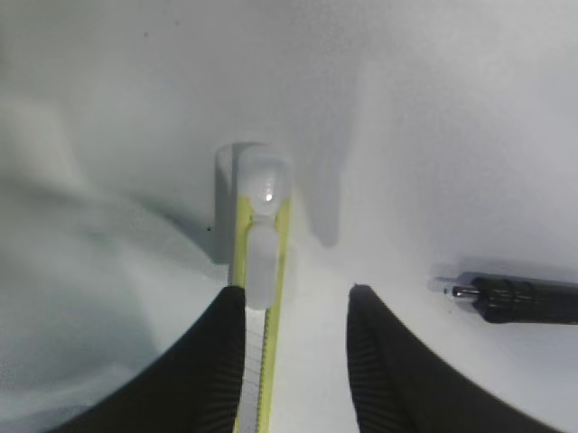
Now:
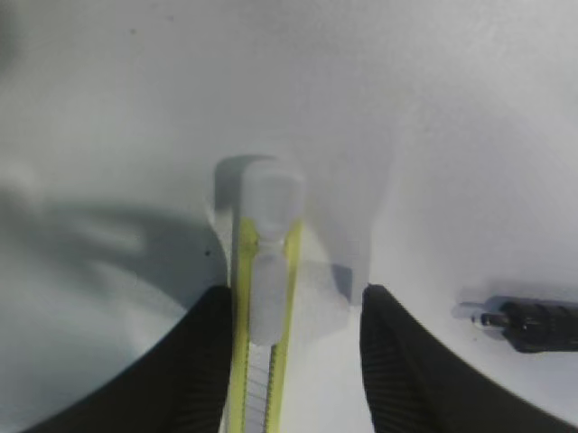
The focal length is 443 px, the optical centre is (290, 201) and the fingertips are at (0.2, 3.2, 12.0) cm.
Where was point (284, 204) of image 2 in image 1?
[275, 185]
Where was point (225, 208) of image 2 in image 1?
[223, 189]
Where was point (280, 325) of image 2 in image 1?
[272, 290]
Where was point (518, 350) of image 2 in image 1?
[488, 321]
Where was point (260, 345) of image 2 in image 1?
[256, 310]
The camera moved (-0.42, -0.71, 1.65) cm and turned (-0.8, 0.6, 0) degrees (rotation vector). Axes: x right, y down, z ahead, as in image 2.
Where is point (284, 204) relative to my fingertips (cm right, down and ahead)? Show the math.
Match in image 1: (275, 185)
Lens distortion: small
Without the rotation = (275, 185) rotated by (0.8, -0.6, 0) degrees = (270, 179)
Disparity in y = 179 - 204 = -25 px
Pixels from centre = 179 - 201 = -22 px
Depth = (focal length × move down - pixels from centre × move ahead) / disparity = (443 × (-0.71) - (-22) × 1.65) / (-25) = (-314.53 - (-36.3)) / (-25) = -278.23 / (-25) = 11.1 cm
Right of the camera = (x - centre x) × depth / focal length = (284 - 290) × 11.1 / 443 = -0.2 cm
Down from the camera = (y - centre y) × depth / focal length = (204 - 201) × 11.1 / 443 = 0.1 cm
From the fingertips = (right, down, depth) - fingertips = (-0.2, 0.1, 11.1) - (0.2, 3.2, 12.0) = (-0.4, -3.1, -0.9) cm
Between the fingers? no
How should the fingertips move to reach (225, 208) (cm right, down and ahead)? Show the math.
Match in image 1: (223, 189)
Lens distortion: small
Without the rotation = (223, 189) rotated by (0.8, -0.6, 0) degrees = (218, 183)
Disparity in y = 183 - 208 = -25 px
Pixels from centre = 183 - 201 = -18 px
Depth = (focal length × move down - pixels from centre × move ahead) / disparity = (443 × (-0.71) - (-18) × 1.65) / (-25) = (-314.53 - (-29.7)) / (-25) = -284.83 / (-25) = 11.4 cm
Right of the camera = (x - centre x) × depth / focal length = (225 - 290) × 11.4 / 443 = -1.7 cm
Down from the camera = (y - centre y) × depth / focal length = (208 - 201) × 11.4 / 443 = 0.2 cm
From the fingertips = (right, down, depth) - fingertips = (-1.7, 0.2, 11.4) - (0.2, 3.2, 12.0) = (-1.9, -3.0, -0.6) cm
Between the fingers? no
